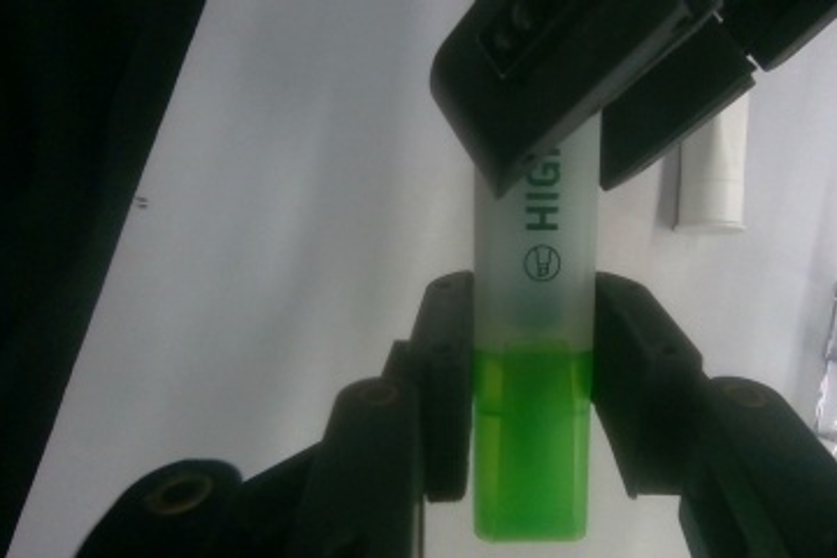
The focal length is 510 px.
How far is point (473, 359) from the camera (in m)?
0.078
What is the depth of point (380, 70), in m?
0.156
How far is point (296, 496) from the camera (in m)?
0.060
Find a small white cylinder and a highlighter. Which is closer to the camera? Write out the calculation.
Small white cylinder: pixel (710, 175), depth ≈ 19.6 cm
Highlighter: pixel (535, 233), depth ≈ 7.7 cm
Compare the depths: 7.7 < 19.6
Closer: highlighter
